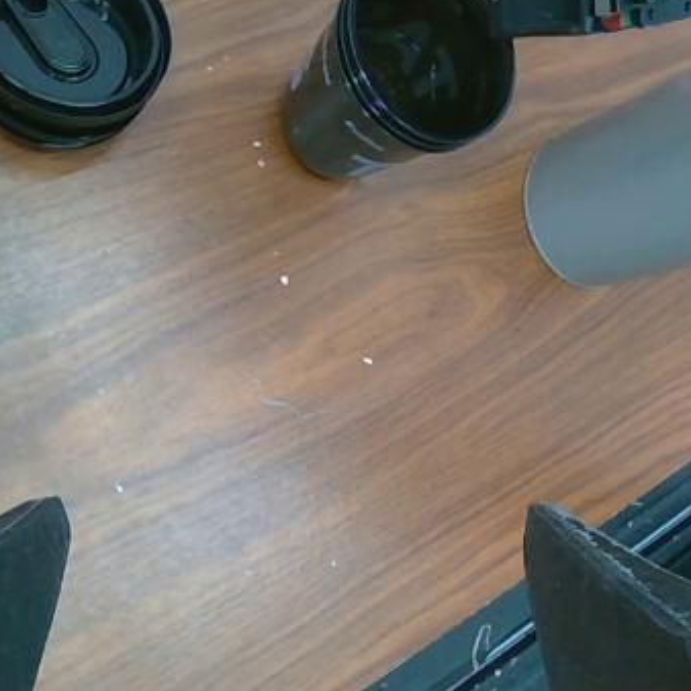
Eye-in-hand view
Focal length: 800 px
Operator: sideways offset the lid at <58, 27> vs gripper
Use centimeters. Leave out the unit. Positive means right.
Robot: -11.2
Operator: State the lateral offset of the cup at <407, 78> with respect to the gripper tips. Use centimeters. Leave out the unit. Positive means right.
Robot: 4.7
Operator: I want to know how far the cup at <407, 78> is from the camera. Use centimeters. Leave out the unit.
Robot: 40.4
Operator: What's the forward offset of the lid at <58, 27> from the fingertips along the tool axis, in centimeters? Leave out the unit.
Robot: 26.9
